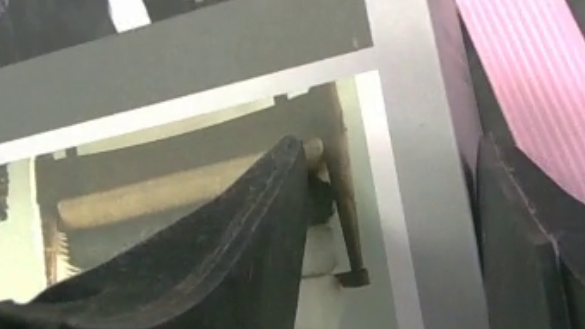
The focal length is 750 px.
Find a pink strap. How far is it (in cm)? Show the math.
Location: (561, 112)
Opposite edges: (480, 58), (571, 12)
Span in pixels = sqrt((571 - 480)**2 + (58 - 12)**2) = 102 px
Real span ~ 2.5 cm
Depth = focal length * real span / span in pixels = 750 * 2.5 / 102 = 18.4 cm
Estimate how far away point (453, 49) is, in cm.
17.1
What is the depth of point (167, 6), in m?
0.221
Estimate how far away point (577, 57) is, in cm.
18.3
